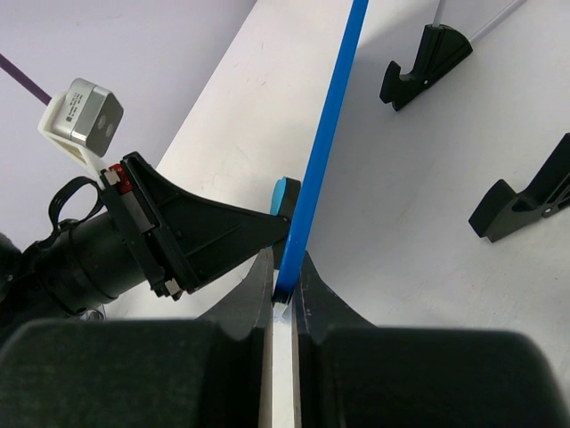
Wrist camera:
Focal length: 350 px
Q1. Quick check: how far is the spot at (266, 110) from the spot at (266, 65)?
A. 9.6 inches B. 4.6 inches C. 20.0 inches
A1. B

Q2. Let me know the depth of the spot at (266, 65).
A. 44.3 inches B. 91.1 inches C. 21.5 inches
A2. C

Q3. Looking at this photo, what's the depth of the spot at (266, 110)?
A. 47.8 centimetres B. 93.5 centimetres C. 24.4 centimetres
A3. A

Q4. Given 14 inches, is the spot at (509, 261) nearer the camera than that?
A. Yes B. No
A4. A

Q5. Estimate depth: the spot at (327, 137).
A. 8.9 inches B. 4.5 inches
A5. B

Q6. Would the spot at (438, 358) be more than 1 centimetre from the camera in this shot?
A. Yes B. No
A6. A

